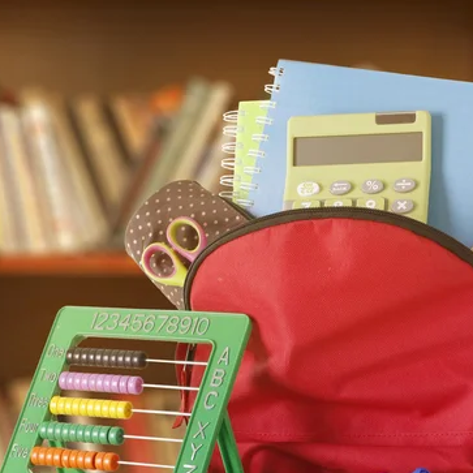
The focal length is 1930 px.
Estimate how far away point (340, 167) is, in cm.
133.3
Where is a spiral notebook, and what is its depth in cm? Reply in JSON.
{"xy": [463, 136], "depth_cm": 130.9}
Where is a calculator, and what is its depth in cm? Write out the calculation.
Position in the image: (360, 162)
Endpoints: (287, 162), (430, 162)
Span in the image = 430 − 287 = 143 px
True span ≈ 9.9 cm
Depth = focal length × true span / span in the image = 1930 × 9.9 / 143 = 133.6 cm
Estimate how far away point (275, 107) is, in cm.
135.8
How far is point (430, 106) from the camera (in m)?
1.315
